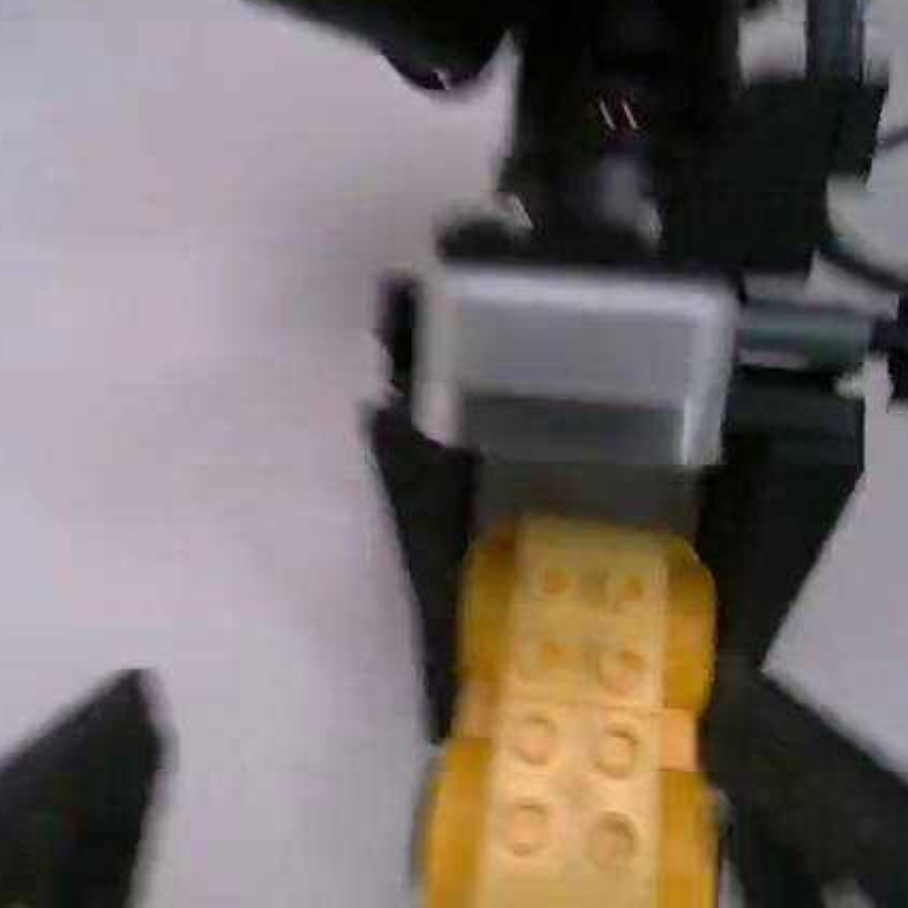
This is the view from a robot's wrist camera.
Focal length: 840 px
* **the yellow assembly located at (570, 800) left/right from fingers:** 2.7 cm right
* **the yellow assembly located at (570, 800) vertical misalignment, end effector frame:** 7.0 cm down
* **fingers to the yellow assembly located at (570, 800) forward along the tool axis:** 4.3 cm
